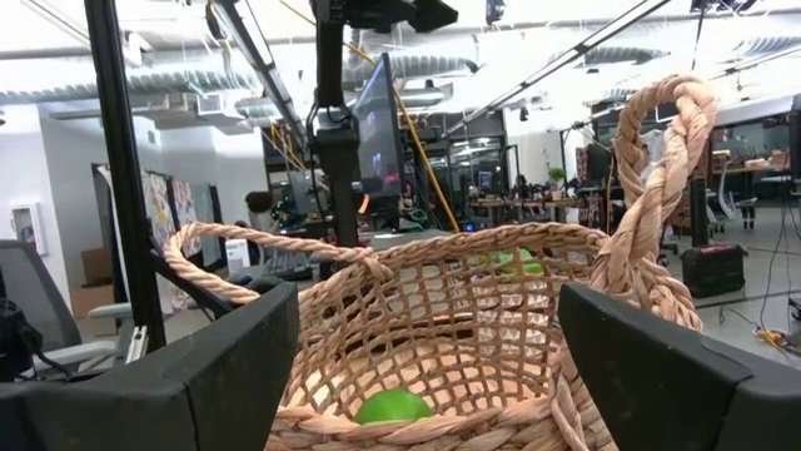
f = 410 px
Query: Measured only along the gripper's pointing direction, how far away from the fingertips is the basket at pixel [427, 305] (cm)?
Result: 26 centimetres
